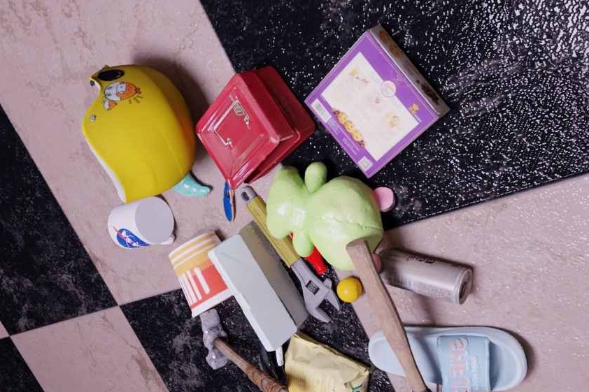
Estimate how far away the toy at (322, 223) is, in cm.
94.6
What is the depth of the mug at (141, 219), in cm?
124.9
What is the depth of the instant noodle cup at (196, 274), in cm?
117.6
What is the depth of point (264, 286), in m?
1.056
